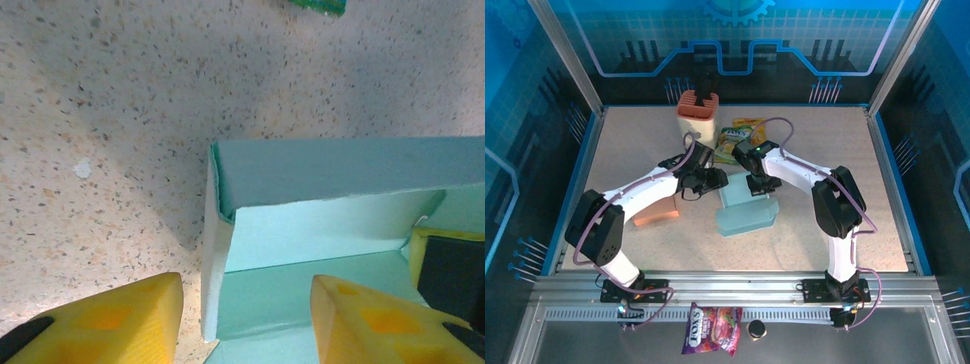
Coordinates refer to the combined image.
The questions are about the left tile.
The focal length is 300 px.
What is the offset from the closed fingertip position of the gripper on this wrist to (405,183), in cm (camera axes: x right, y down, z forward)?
(5.9, -3.3, 1.5)

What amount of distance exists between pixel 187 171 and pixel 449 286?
15.5 cm

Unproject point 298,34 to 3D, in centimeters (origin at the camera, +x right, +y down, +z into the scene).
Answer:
(3.8, -9.8, 19.5)

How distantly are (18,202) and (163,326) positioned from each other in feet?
0.355

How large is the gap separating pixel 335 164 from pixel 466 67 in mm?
286

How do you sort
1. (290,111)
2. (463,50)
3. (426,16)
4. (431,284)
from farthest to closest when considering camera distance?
(463,50)
(426,16)
(290,111)
(431,284)

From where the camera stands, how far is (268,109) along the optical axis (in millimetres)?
193

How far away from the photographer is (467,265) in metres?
0.144

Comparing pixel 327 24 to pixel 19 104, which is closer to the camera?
pixel 19 104

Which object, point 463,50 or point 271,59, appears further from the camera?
point 463,50

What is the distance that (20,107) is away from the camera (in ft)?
0.430

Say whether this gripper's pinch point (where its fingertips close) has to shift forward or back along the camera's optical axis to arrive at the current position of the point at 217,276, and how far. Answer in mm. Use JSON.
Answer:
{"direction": "forward", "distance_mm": 18}

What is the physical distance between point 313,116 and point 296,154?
0.105 metres

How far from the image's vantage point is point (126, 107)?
0.498 ft

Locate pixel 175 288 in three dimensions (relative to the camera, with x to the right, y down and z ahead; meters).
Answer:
(-0.019, 0.031, 0.085)

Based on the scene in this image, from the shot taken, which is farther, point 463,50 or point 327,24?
point 463,50

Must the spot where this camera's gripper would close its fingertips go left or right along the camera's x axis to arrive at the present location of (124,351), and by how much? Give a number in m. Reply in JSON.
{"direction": "left", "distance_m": 0.023}

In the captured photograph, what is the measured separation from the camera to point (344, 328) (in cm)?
6.3

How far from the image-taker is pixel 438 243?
0.521ft

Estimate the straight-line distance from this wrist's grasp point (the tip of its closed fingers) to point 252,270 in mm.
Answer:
97

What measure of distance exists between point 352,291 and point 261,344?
102 mm

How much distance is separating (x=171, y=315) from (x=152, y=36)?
0.136m

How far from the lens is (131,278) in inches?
6.58

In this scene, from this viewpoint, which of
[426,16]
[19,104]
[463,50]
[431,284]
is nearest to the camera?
[19,104]

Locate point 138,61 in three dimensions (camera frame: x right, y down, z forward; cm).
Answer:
(-5.3, -6.2, 15.1)

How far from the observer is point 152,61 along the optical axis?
15.4 cm

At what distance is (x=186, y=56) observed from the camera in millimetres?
163
